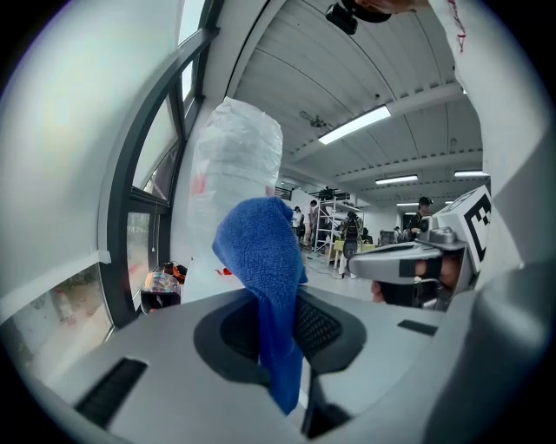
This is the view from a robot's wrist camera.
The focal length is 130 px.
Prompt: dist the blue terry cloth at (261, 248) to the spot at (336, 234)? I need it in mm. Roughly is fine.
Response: The spot at (336, 234) lies at a distance from the blue terry cloth at (261, 248) of about 4009 mm.

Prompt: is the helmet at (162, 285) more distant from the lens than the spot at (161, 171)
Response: no

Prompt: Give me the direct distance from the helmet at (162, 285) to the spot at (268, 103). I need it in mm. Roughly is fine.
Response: The distance separating the helmet at (162, 285) and the spot at (268, 103) is roughly 2515 mm.

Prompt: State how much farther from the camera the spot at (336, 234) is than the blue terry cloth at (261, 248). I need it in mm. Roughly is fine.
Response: The depth of the spot at (336, 234) exceeds that of the blue terry cloth at (261, 248) by 3591 mm.

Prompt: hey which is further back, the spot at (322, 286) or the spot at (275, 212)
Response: Depth comparison of the spot at (322, 286) and the spot at (275, 212): the farther is the spot at (322, 286).

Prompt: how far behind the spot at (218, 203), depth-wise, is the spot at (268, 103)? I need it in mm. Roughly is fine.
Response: The distance from the camera to the spot at (268, 103) exceeds that to the spot at (218, 203) by 1382 mm.

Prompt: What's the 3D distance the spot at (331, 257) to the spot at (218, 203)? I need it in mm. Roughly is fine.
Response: The spot at (331, 257) and the spot at (218, 203) are 3820 mm apart.

